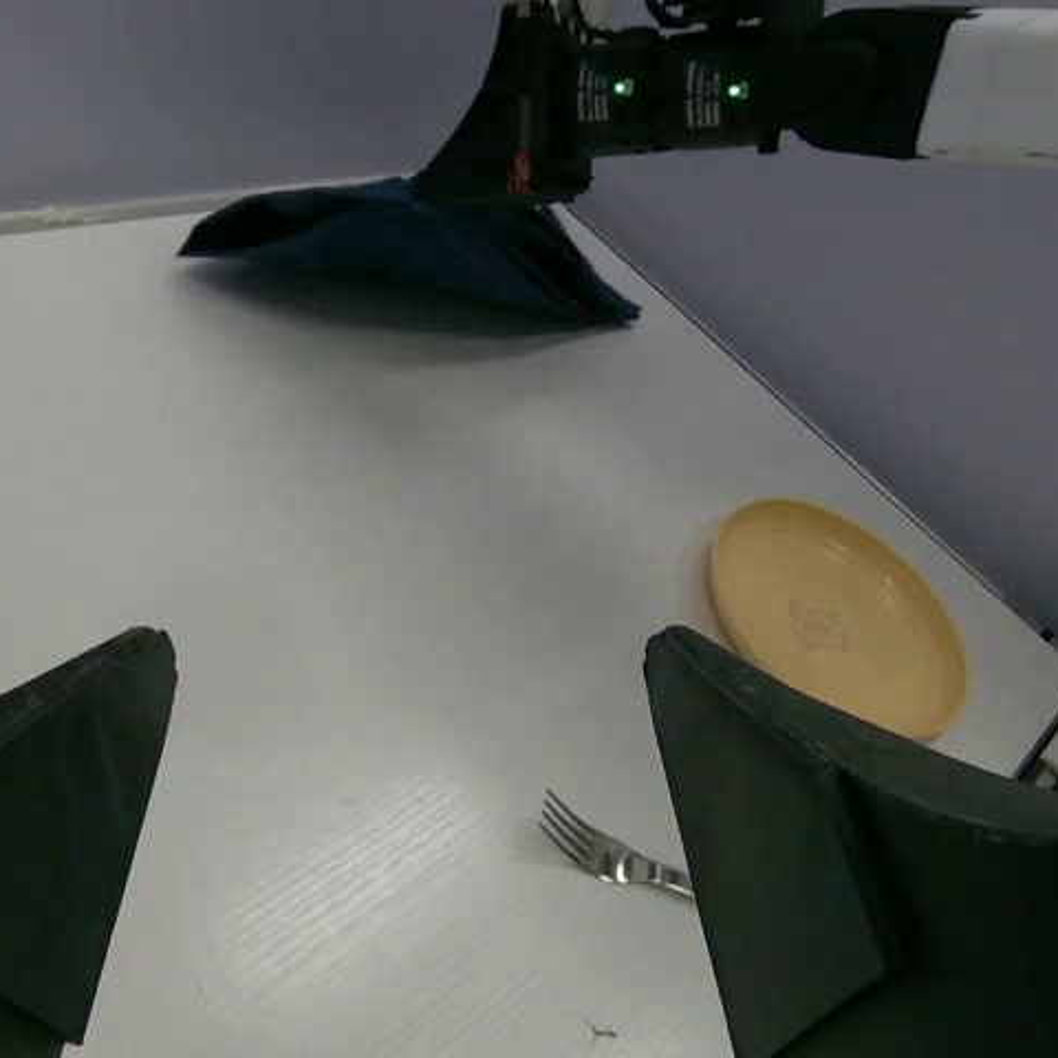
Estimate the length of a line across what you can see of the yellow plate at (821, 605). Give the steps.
Actual span ≈ 19.6 cm
Edges: (714, 544), (967, 685)
Span in pixels = sqrt((967 - 714)^2 + (685 - 544)^2) = 290 px
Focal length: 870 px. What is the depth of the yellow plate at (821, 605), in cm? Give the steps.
Distance = focal length * actual span / span in pixels = 870 * 19.6 / 290 = 58.8 cm
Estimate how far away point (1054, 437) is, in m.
0.689
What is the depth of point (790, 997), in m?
0.090
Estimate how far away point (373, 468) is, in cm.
56.9
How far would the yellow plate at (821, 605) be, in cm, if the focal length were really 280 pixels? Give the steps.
Distance = focal length * actual span / span in pixels = 280 * 19.6 / 290 = 18.9 cm
